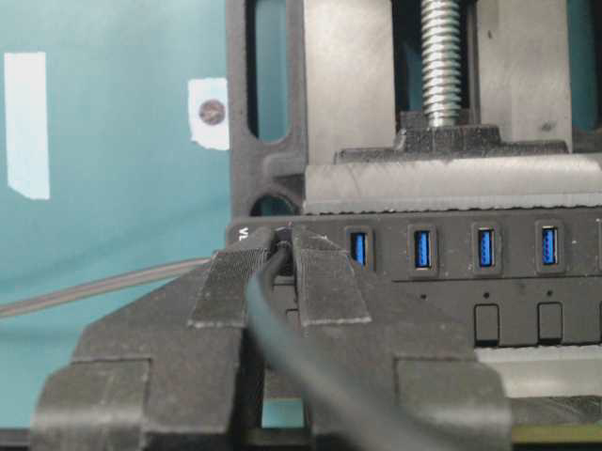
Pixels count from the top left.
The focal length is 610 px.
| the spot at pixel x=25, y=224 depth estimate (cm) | 26.0 |
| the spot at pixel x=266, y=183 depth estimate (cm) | 24.7 |
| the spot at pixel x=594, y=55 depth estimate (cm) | 25.5 |
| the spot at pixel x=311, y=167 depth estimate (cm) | 20.3 |
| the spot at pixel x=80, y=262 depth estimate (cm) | 26.0 |
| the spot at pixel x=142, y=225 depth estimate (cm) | 25.9 |
